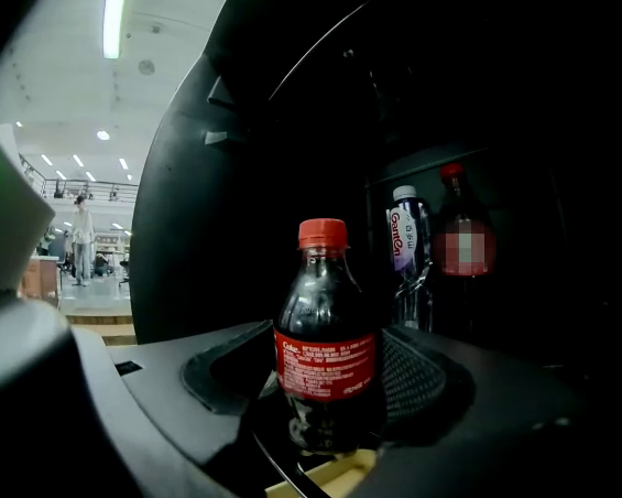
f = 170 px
(1) Is point <183, 153> further back in the scene than point <279, 318>? True or false?
Solution: True.
(2) Which is nearest the camera out of point <439, 261> and the dark soda bottle located at <326, 355>?
Solution: The dark soda bottle located at <326, 355>.
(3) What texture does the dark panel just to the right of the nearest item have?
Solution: A fine mesh or grid texture
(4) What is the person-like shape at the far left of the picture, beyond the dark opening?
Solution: It is a person standing in a bright indoor room.
(5) how far away is point <401, 317> from the camera in this shot
Measure in cm.
Solution: 19.1 cm.
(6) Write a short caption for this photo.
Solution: Drinks in a dark compartment
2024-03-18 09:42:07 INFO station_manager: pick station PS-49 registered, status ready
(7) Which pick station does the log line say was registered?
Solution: PS-49
(8) Now find how far point <183, 153> is from point <439, 261>. Measure in cm.
Solution: 28.6 cm.
